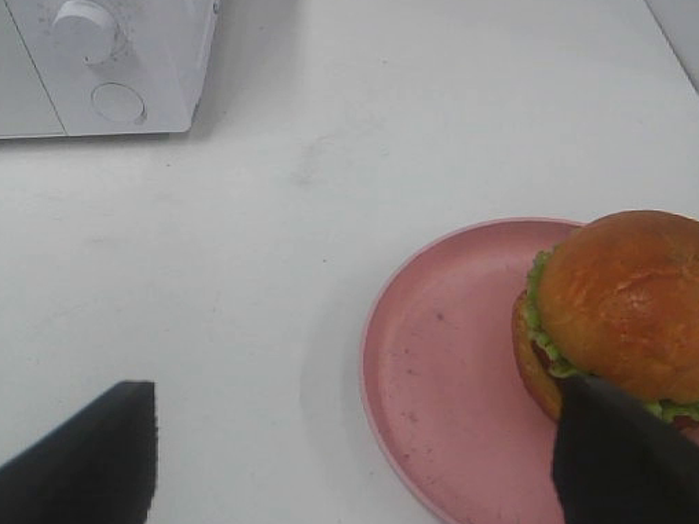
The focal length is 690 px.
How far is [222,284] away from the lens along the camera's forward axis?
44.2cm

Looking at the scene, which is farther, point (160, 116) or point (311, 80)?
point (311, 80)

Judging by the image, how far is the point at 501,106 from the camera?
544 millimetres

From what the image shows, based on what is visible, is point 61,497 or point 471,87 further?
point 471,87

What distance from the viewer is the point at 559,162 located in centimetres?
50.0

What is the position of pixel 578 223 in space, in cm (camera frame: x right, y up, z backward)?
(14.1, 2.4, -42.3)

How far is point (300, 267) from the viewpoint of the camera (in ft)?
1.469

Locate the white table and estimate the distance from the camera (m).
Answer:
(330, 208), 0.480 m

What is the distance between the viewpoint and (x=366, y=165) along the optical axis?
1.663 ft

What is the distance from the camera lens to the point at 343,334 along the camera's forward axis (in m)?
0.413

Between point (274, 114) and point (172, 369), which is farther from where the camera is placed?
point (274, 114)

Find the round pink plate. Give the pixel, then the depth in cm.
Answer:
[446,399], 37.4 cm

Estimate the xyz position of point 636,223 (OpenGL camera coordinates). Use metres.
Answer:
(0.131, 0.018, -0.315)

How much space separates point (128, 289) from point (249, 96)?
204 mm

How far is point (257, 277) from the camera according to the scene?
445 mm

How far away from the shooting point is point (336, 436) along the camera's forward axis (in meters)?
0.372

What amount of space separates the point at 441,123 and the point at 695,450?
0.462 m

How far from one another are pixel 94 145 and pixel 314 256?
0.211 metres

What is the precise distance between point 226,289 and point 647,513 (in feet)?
1.210
